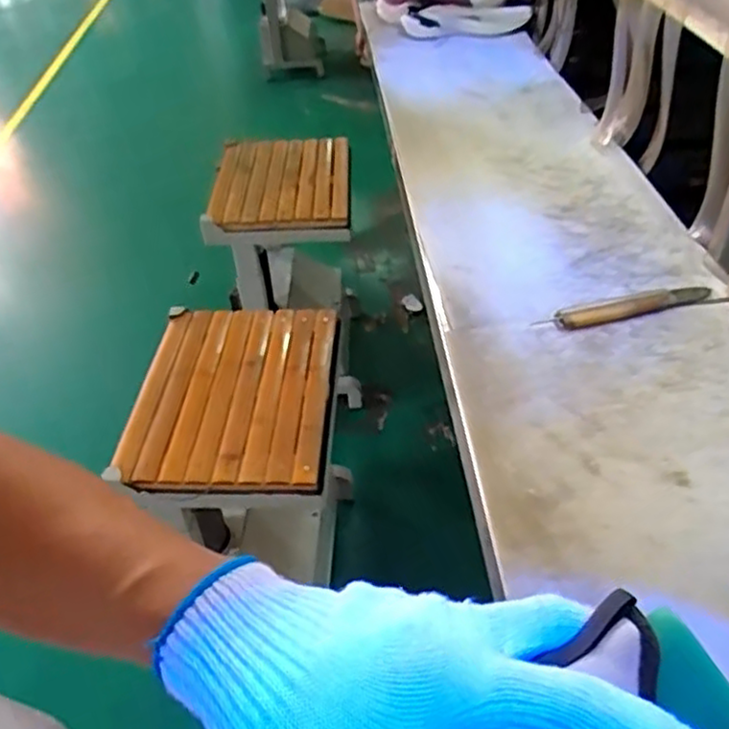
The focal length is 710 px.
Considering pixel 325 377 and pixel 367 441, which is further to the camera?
pixel 367 441

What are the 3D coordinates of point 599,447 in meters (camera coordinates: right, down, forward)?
(0.196, 0.069, 0.590)

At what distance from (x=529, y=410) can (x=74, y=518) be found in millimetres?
418

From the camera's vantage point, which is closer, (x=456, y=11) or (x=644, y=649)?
(x=644, y=649)

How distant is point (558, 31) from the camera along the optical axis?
4.144ft

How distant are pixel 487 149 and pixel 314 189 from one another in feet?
1.797

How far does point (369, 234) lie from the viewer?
7.506 feet

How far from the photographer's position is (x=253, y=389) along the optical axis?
1.056 m

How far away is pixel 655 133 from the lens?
0.940 m

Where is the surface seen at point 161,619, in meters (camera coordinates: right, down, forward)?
(-0.078, 0.097, 0.271)

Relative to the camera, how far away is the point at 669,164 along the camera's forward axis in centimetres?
107.2

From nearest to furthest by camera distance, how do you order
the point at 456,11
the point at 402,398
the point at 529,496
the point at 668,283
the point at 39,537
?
the point at 39,537
the point at 529,496
the point at 668,283
the point at 456,11
the point at 402,398

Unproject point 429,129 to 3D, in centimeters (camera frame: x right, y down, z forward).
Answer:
(10.2, -36.8, 111.1)

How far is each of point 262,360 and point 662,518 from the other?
69.6 cm

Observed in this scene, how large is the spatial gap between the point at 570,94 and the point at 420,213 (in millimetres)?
443

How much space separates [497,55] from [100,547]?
1.269m

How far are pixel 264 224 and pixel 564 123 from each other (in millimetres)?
603

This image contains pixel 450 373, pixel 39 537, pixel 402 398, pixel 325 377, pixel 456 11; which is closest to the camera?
pixel 39 537

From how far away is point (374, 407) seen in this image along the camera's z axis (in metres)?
1.697

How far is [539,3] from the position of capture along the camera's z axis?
1.376 meters

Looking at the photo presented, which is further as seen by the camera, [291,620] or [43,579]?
[43,579]

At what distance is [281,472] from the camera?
0.920 metres

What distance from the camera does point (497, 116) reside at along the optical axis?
111.3cm
